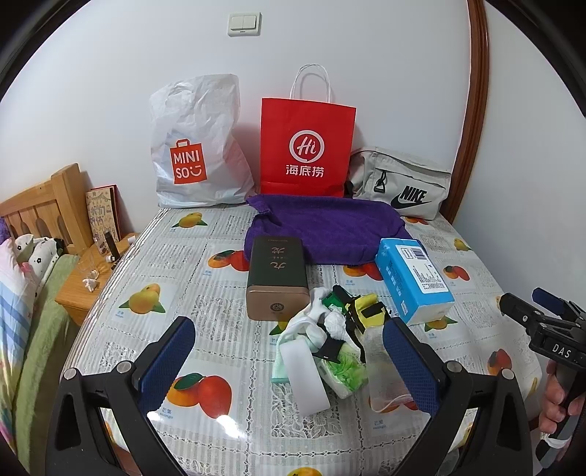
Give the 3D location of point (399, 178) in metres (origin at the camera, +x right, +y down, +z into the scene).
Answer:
(0.305, -0.209, 0.544)

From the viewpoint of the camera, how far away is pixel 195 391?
0.211 meters

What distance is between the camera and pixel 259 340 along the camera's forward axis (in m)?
0.280

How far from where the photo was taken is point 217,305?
317 mm

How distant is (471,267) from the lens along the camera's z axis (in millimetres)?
445

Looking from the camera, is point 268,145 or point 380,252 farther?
point 268,145

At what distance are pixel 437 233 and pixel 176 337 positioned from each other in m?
0.687

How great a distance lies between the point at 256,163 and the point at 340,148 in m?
0.252

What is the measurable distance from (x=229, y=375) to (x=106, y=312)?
0.232 m

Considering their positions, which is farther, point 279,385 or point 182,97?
point 182,97

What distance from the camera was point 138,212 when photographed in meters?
0.698

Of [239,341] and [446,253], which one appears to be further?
[446,253]

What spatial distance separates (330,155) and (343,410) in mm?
529

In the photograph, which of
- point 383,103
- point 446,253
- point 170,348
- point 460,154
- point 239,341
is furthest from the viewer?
point 460,154

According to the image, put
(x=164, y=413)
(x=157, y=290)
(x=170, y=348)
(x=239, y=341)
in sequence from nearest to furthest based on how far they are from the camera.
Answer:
1. (x=170, y=348)
2. (x=164, y=413)
3. (x=239, y=341)
4. (x=157, y=290)

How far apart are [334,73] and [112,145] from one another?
29.52 inches

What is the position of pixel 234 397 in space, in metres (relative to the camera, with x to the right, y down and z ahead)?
(-0.063, 0.163, 0.214)

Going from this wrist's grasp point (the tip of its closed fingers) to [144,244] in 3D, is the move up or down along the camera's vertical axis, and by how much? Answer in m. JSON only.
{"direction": "up", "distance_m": 0.055}

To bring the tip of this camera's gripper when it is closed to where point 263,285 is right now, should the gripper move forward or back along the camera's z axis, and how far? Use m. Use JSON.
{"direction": "forward", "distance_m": 0.148}

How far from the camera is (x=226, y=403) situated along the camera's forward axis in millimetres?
206

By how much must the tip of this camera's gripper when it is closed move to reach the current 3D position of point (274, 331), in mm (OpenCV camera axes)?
(-20, 71, 163)

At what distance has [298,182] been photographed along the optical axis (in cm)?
56.6

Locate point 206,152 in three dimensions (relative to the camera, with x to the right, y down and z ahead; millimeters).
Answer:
(-177, -219, 423)

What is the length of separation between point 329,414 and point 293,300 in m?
0.151

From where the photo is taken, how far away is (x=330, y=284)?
37.6cm

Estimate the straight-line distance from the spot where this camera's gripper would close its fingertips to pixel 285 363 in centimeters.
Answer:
10.5

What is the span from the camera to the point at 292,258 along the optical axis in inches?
12.64
